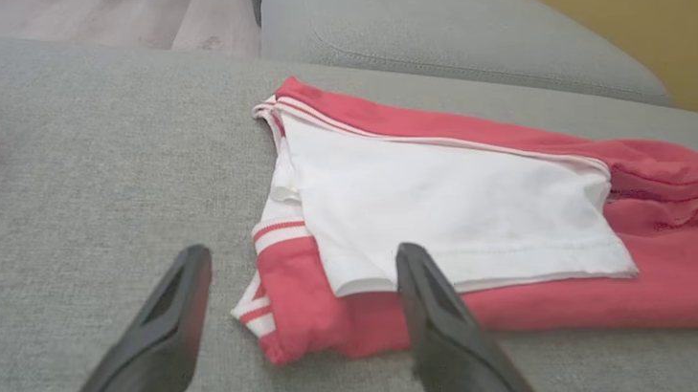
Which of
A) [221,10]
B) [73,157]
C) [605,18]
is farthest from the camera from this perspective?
[221,10]

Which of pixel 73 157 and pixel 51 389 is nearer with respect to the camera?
pixel 51 389

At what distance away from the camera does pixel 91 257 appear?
166 mm

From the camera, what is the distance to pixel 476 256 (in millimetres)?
180

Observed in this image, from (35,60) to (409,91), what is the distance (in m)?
0.265

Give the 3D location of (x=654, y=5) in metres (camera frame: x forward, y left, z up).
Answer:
(0.830, -0.504, 0.316)

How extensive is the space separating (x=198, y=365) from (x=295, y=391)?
0.032 meters

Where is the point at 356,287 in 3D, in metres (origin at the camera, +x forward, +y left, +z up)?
(0.150, -0.002, -0.029)

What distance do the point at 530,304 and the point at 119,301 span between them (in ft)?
0.478

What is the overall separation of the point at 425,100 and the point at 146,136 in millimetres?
195

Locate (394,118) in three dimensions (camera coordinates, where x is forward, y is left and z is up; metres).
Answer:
(0.274, -0.026, 0.044)

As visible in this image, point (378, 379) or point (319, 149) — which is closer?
point (378, 379)

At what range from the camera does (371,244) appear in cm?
17.6

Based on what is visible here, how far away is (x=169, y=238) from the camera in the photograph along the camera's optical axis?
0.181 m

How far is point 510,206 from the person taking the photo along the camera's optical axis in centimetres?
20.4

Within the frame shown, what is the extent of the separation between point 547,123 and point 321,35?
0.363m

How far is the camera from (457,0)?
769 mm

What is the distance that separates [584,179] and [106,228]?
0.672 ft

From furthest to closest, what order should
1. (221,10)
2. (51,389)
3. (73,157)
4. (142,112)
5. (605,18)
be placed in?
(221,10)
(605,18)
(142,112)
(73,157)
(51,389)

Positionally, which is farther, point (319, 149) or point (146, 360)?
point (319, 149)

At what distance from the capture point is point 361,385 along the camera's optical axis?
149 millimetres

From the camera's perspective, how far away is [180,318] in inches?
3.15

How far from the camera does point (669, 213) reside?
0.245 m
